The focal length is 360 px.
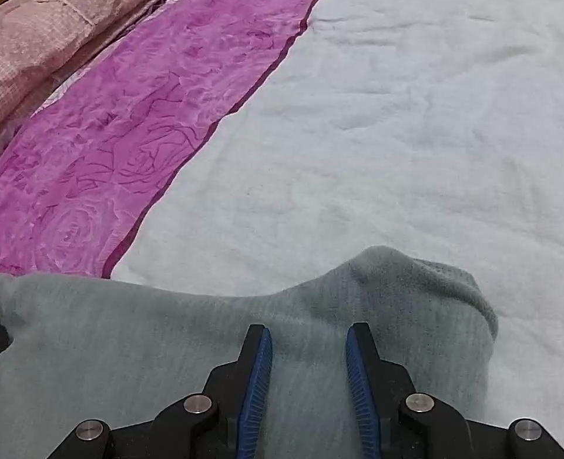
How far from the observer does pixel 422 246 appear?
0.130m

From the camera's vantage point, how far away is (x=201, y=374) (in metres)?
0.117

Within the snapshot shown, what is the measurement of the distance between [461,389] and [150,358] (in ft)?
0.358

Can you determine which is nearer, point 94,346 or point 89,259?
point 94,346

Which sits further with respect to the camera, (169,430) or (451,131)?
(451,131)

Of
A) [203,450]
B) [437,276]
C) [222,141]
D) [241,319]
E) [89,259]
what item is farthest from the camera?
[222,141]

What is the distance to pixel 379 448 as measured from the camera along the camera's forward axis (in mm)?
63

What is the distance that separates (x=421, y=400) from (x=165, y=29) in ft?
1.865

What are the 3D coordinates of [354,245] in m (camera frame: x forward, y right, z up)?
(0.140, 0.028, -0.006)

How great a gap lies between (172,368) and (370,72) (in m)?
0.204

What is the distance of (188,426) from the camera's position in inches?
2.65

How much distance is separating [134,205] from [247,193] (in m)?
0.079

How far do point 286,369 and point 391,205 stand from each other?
79 millimetres

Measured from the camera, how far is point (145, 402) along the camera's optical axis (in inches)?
4.58

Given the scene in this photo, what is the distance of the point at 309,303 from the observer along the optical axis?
0.395ft

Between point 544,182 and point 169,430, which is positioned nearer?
point 169,430

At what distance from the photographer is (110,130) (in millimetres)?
300

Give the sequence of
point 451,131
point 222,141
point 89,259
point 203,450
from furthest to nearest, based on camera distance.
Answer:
point 222,141 > point 89,259 > point 451,131 > point 203,450

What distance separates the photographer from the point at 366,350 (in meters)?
0.096

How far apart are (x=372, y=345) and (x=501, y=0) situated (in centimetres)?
32.8

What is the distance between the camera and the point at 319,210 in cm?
15.7

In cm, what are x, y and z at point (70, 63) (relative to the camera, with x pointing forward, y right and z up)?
(50.5, -37.4, 28.9)

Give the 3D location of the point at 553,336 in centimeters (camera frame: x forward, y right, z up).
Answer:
(9.2, 9.0, -3.5)
